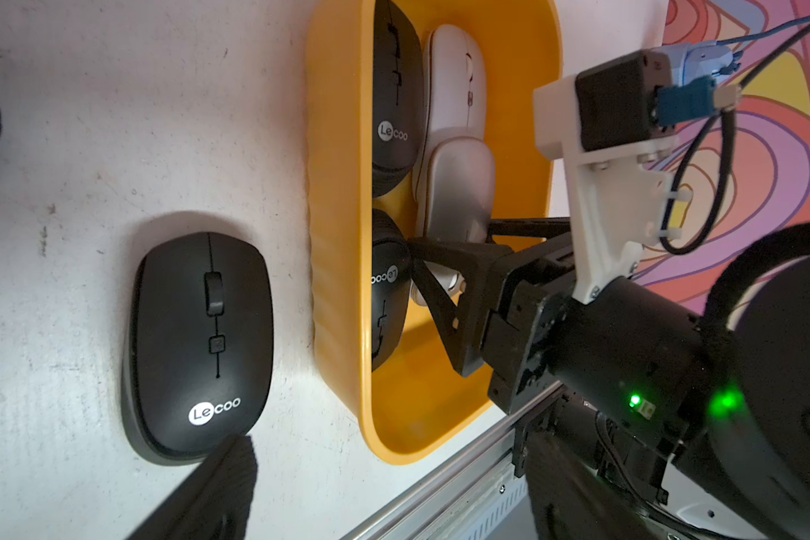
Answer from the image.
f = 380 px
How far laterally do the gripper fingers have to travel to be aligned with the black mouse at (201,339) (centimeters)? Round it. 8 centimeters left.
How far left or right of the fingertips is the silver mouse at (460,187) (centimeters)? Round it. 5 centimeters right.
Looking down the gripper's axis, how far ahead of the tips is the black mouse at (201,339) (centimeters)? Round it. Roughly 6 centimeters.
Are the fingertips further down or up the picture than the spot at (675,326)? Down.
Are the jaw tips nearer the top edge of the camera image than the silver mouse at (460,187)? No.
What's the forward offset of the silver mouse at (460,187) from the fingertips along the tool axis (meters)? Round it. Roughly 0.17 meters.
